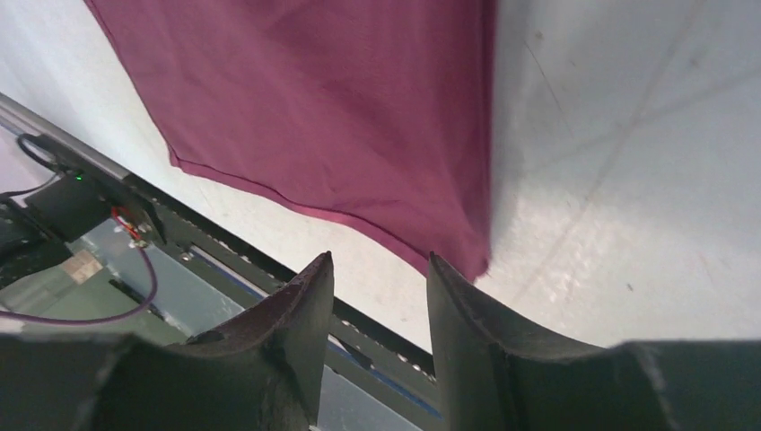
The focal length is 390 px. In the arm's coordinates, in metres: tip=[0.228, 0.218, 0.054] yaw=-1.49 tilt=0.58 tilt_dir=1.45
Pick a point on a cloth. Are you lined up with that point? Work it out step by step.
Cloth: pixel (315, 98)
Where the gripper would land: (426, 202)
Error right in the image ≈ -0.057 m
Error up in the image ≈ 0.034 m
Image right, in the arm's axes = (cos(yaw), sin(yaw)) = (cos(-1.49), sin(-1.49)) = (0.081, -0.997)
Image up, in the arm's axes = (-sin(yaw), cos(yaw)) = (0.997, 0.081)
Move = error right × image right + error up × image up = -0.057 × (0.081, -0.997) + 0.034 × (0.997, 0.081) = (0.029, 0.060) m
Goal = tip + move = (0.228, 0.218) + (0.029, 0.060) = (0.257, 0.278) m
Distance to move = √(0.029² + 0.060²) = 0.067 m
Lined up (within 0.02 m)? 0.067 ≥ 0.02, so no
